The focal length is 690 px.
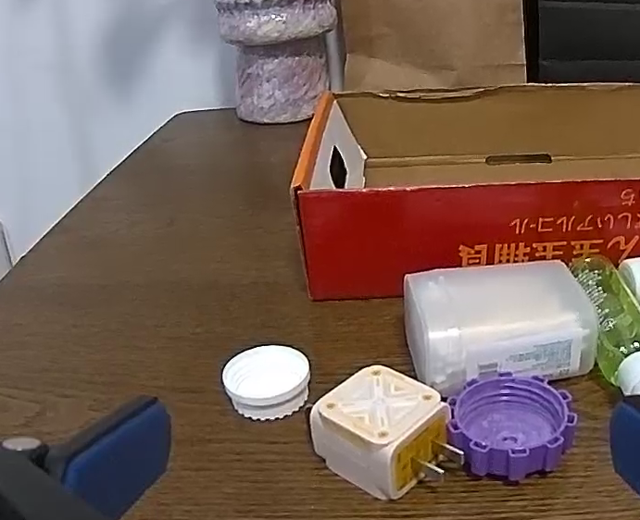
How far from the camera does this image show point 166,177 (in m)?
0.64

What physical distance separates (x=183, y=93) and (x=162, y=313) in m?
0.54

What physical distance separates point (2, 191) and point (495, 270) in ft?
2.91

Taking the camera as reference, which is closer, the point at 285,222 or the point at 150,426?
the point at 150,426

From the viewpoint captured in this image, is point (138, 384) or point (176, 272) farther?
point (176, 272)

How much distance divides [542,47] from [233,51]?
38.6 centimetres

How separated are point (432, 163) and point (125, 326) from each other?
312mm

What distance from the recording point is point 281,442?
305 millimetres

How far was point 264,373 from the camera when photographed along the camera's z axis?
1.069ft

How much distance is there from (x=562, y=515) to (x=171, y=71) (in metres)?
0.77

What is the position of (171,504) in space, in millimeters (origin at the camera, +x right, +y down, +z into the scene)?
(-64, 103, 275)

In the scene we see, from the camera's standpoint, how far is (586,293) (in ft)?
1.04

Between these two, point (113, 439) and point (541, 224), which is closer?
point (113, 439)

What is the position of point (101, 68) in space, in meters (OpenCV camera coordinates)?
(-0.301, -0.256, 0.882)

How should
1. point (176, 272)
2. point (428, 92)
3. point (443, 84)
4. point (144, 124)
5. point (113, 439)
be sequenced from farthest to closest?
point (144, 124) > point (443, 84) > point (428, 92) > point (176, 272) > point (113, 439)

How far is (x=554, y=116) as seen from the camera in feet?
1.86

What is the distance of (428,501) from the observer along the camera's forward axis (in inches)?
10.38

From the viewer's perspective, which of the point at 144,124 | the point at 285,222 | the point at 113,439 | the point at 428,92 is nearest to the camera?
the point at 113,439

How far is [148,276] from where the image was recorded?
1.528ft

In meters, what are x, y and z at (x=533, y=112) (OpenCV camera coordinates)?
(0.184, -0.128, 0.568)

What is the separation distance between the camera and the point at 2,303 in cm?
44.9

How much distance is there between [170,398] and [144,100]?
0.64 metres

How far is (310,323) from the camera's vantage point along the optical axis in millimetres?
392
